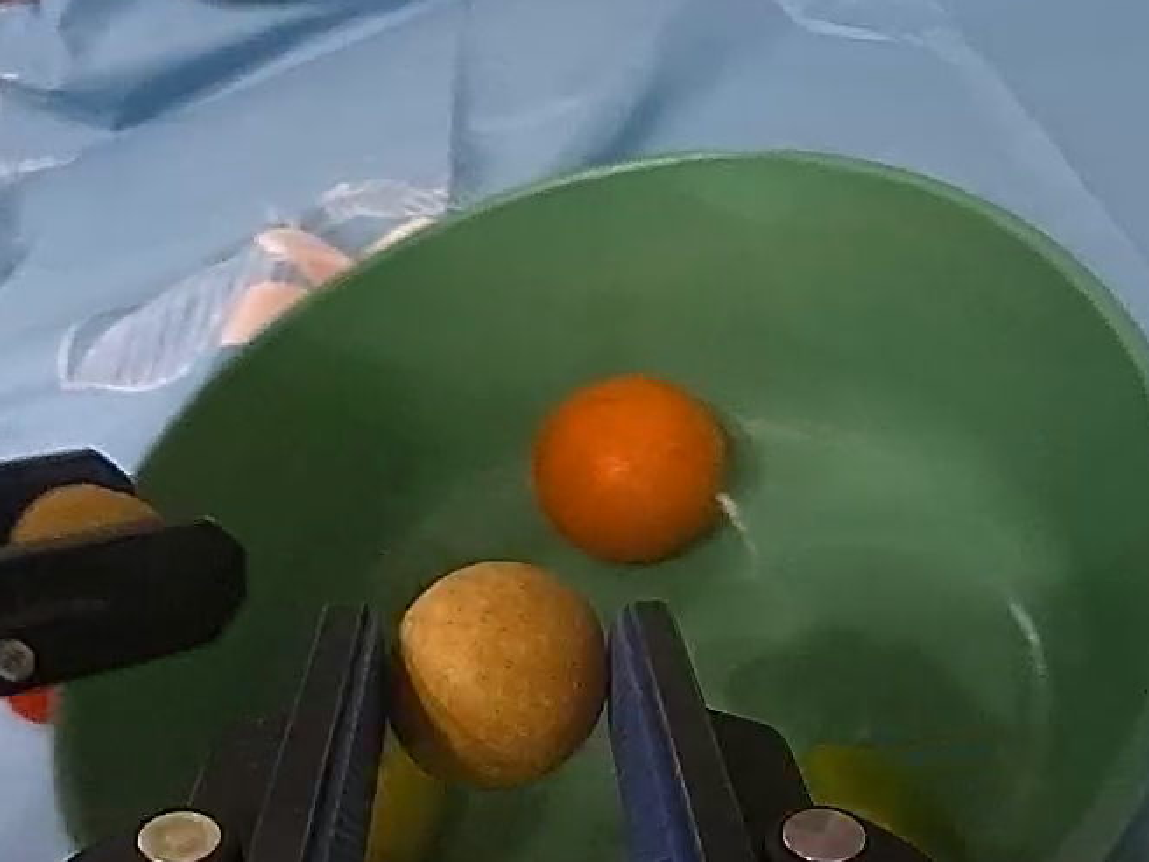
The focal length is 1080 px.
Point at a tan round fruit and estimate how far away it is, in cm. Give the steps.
Position in the image: (498, 643)
Edge pixels: (500, 563), (500, 787)
Size in the image = 787 - 563 = 224 px
Real size ~ 2.5 cm
Depth = focal length * real size / size in the image = 1080 * 2.5 / 224 = 12.1 cm
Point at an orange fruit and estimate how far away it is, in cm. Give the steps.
Position in the image: (634, 454)
Edge pixels: (533, 469), (724, 469)
Size in the image = 724 - 533 = 191 px
Real size ~ 4.5 cm
Depth = focal length * real size / size in the image = 1080 * 4.5 / 191 = 25.4 cm
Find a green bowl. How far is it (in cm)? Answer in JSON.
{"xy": [955, 565], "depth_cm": 21.7}
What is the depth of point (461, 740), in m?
0.112
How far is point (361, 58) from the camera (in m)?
0.558
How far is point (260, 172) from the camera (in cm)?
49.5
